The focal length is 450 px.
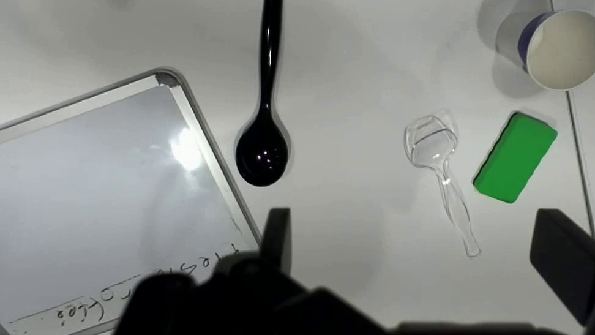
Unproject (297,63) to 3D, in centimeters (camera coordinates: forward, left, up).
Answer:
(49.4, -0.1, 11.3)

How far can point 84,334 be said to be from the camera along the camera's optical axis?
0.626 metres

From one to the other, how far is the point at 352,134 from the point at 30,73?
348 mm

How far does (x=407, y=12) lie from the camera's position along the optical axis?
0.478 m

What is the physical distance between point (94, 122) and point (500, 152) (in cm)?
46.7

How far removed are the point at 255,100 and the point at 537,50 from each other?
0.289 metres

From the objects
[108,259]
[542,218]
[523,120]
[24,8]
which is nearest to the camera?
[542,218]

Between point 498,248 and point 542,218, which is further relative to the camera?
point 498,248

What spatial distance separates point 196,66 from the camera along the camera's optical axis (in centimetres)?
48.8

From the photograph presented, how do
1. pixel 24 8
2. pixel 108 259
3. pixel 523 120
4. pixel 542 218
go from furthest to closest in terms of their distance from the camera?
1. pixel 108 259
2. pixel 523 120
3. pixel 24 8
4. pixel 542 218

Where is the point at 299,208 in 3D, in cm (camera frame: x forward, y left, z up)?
(56.7, -0.2, -5.2)

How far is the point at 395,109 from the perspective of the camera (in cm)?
52.1

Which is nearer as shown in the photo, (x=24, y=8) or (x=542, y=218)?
(x=542, y=218)

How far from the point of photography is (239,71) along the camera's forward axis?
1.617 ft

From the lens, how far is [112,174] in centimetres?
52.8

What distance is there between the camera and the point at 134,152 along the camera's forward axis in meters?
0.517

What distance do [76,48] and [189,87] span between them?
115mm

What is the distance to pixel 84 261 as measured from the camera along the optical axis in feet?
1.891

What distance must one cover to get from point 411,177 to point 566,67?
21.3 cm

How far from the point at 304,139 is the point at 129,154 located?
19.7cm

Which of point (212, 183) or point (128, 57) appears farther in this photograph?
point (212, 183)

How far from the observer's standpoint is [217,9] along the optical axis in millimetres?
467

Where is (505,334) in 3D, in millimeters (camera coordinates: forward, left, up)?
(91, -44, -35)
